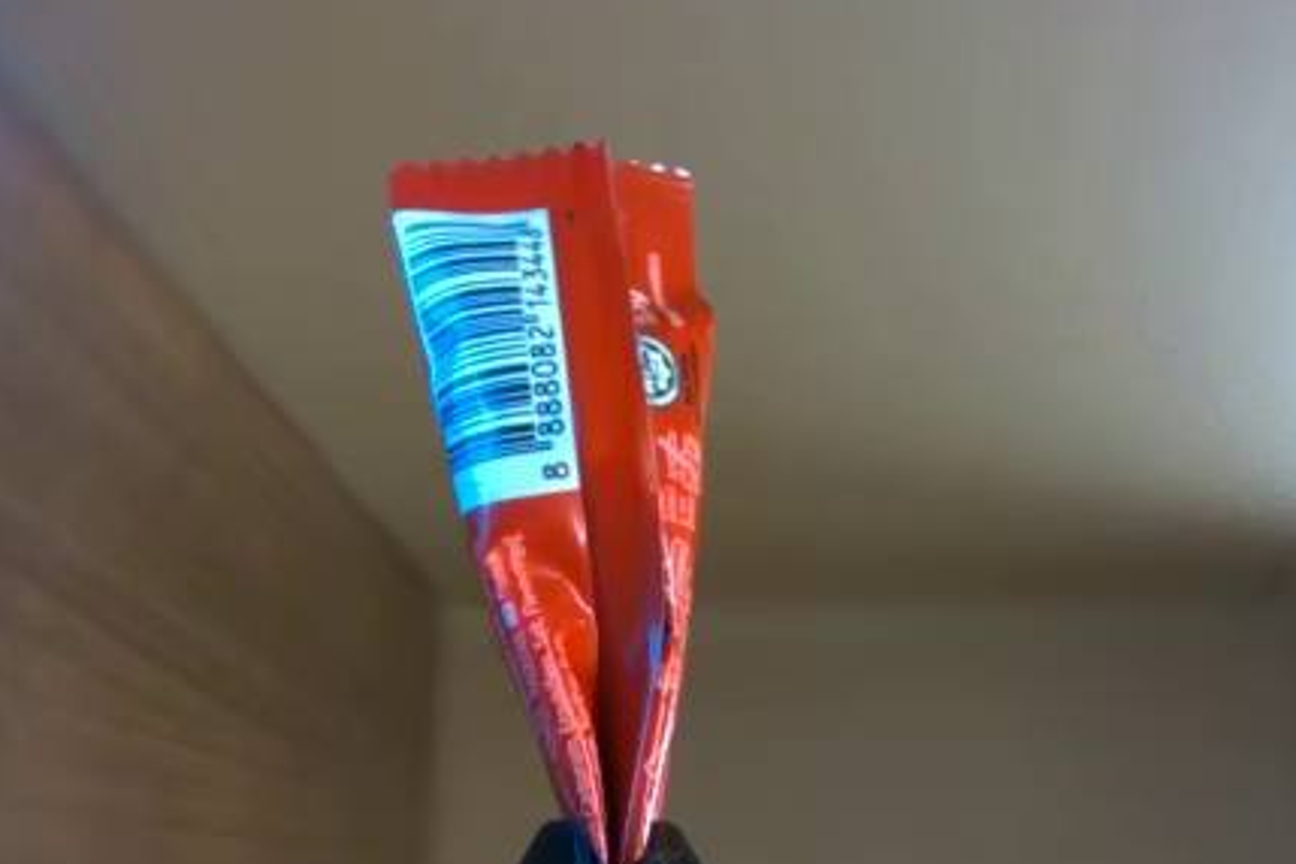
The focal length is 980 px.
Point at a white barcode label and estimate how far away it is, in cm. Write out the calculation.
Position in the image: (478, 255)
Endpoints: (469, 216), (527, 497)
Apparent span = √((527 - 469)² + (497 - 216)²) = 287 px
Real span ≈ 2.8 cm
Distance from the camera = focal length · real span / apparent span = 980 · 2.8 / 287 = 9.6 cm
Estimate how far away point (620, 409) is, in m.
0.091
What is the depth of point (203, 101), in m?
0.243
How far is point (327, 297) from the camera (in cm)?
33.3
